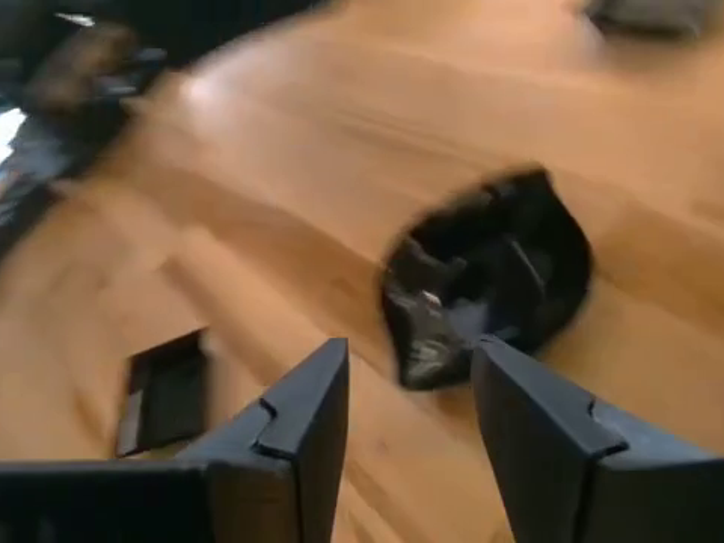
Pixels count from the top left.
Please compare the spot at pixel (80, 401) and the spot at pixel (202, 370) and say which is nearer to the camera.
the spot at pixel (202, 370)

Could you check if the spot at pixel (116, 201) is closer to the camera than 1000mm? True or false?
true

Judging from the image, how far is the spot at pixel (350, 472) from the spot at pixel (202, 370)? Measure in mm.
113mm

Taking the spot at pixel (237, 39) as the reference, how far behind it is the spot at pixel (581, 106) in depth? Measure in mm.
49mm

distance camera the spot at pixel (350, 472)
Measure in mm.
215mm

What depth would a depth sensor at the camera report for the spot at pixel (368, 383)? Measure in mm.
232mm

